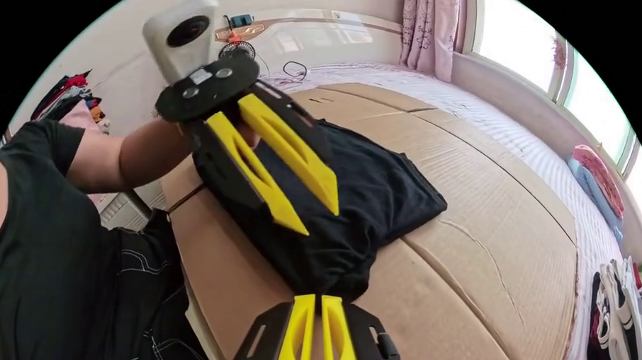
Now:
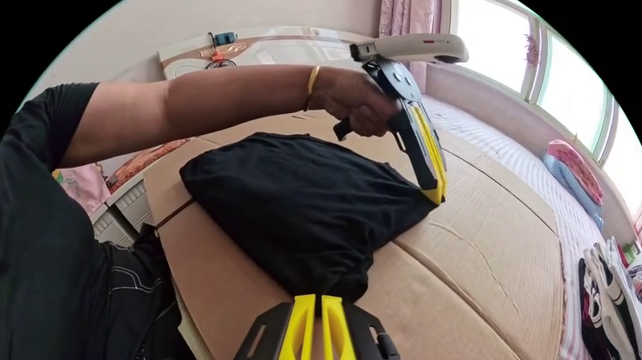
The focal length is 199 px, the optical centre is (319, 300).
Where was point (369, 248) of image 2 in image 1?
[369, 247]
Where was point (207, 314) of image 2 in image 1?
[213, 302]
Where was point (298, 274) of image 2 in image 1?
[299, 272]
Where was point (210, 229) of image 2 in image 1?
[220, 216]
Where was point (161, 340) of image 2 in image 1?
[170, 323]
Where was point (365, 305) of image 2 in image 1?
[366, 304]
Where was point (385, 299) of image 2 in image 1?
[386, 299]
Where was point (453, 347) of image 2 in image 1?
[450, 353]
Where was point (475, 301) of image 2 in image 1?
[479, 308]
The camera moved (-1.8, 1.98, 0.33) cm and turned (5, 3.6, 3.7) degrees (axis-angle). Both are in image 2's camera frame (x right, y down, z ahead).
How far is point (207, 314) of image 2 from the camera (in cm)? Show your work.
In image 1: (213, 302)
Lens distortion: too large to triangulate
Estimated depth ≈ 30.4 cm
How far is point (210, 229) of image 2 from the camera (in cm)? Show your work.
In image 1: (220, 216)
Lens distortion: too large to triangulate
Estimated depth ≈ 39.3 cm
